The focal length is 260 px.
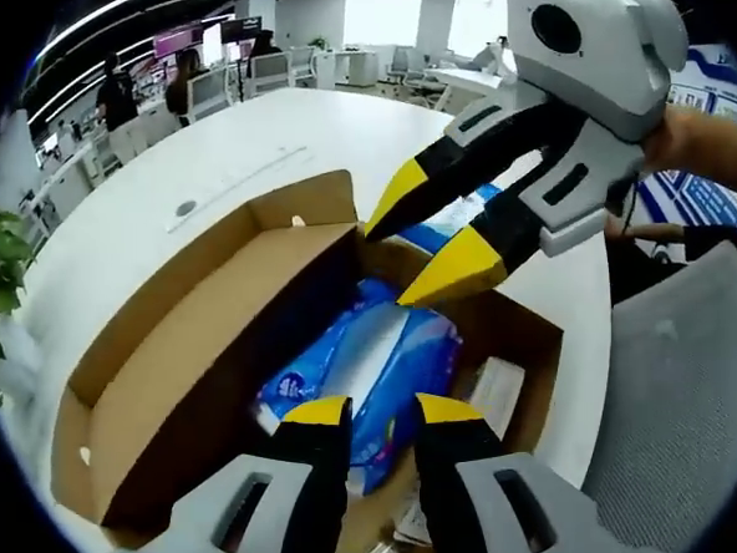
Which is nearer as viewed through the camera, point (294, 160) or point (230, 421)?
point (230, 421)

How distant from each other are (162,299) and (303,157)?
1.066 ft

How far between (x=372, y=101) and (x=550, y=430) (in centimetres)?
86.2

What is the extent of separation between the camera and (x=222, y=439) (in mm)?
123

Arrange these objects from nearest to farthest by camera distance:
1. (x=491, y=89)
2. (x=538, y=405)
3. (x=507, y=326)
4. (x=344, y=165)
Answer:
(x=538, y=405), (x=507, y=326), (x=344, y=165), (x=491, y=89)

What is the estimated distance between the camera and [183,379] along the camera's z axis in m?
0.10

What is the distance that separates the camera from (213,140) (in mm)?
507

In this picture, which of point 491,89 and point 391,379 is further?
point 491,89

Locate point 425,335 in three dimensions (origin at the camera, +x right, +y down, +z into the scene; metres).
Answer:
(0.035, 0.036, 0.157)

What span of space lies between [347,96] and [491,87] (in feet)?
4.73

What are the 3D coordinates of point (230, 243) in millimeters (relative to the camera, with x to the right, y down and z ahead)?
(-145, -35, 249)

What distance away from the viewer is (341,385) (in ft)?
0.43

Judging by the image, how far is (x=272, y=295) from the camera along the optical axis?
13.4cm

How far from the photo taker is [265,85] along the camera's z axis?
7.014ft

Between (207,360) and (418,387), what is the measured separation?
116 mm

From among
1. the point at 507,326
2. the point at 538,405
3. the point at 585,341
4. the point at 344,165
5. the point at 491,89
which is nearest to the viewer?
the point at 538,405

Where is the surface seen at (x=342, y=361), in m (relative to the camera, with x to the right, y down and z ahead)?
(-0.014, 0.047, 0.140)

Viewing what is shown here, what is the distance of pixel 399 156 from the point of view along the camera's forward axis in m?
0.42

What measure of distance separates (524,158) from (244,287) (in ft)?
2.00

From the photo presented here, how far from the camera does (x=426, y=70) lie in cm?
164.5

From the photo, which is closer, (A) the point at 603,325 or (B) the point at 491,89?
(A) the point at 603,325

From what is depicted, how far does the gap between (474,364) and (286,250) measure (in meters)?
0.16

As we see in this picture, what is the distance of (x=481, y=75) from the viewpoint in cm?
192.1
